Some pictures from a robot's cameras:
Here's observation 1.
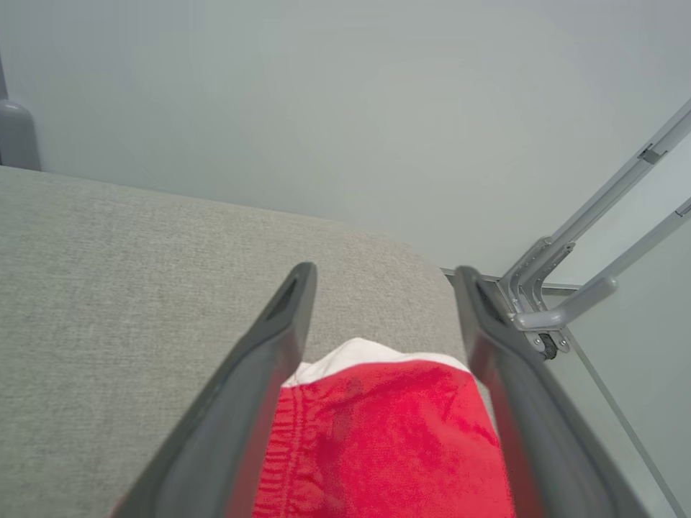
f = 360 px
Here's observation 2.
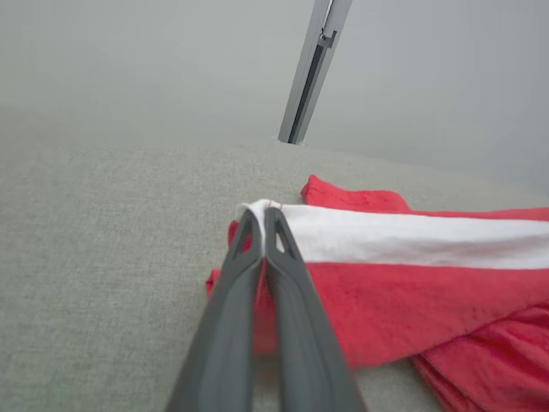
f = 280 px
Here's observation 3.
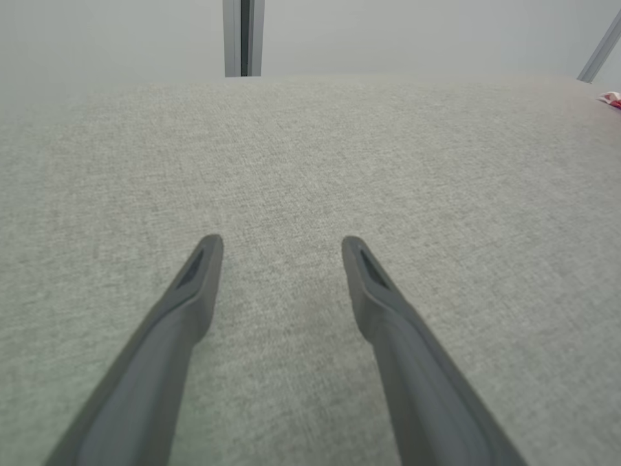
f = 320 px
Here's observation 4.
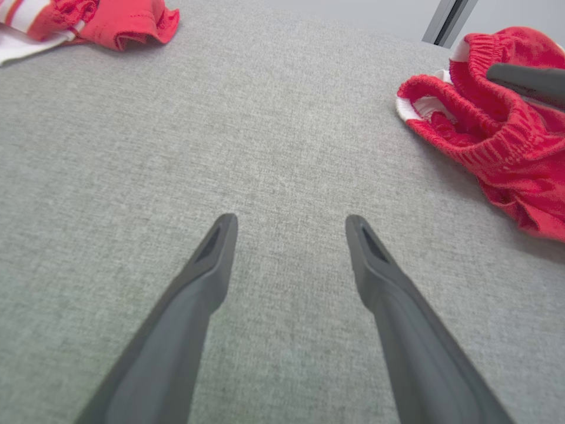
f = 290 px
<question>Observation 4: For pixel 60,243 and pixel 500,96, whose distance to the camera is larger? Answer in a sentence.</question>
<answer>Checking pixel 60,243 against pixel 500,96, the farther from the camera turns out to be pixel 500,96.</answer>
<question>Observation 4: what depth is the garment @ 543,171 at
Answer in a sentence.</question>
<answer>The garment @ 543,171 is at a depth of 0.130 m.</answer>
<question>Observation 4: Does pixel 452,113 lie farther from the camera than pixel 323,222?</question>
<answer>Yes</answer>
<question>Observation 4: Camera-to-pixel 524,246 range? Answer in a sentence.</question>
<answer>In camera coordinates, pixel 524,246 has a depth of 0.142 m.</answer>
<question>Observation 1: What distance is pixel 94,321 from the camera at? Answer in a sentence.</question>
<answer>The estimated depth of pixel 94,321 from the camera is 0.191 m.</answer>
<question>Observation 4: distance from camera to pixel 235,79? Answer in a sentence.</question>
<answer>The depth of pixel 235,79 is 0.195 m.</answer>
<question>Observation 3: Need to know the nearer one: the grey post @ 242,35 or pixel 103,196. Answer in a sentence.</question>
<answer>Between the grey post @ 242,35 and pixel 103,196, the lens is nearest to pixel 103,196.</answer>
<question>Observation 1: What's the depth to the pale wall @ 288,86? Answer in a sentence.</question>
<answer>The camera sees the pale wall @ 288,86 at a depth of 0.480 m.</answer>
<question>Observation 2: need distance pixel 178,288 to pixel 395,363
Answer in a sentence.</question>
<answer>Measured point to point, pixel 178,288 and pixel 395,363 are 0.140 m apart.</answer>
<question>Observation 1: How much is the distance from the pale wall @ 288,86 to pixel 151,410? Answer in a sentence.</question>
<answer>distance from the pale wall @ 288,86 to pixel 151,410 is roughly 0.431 m</answer>
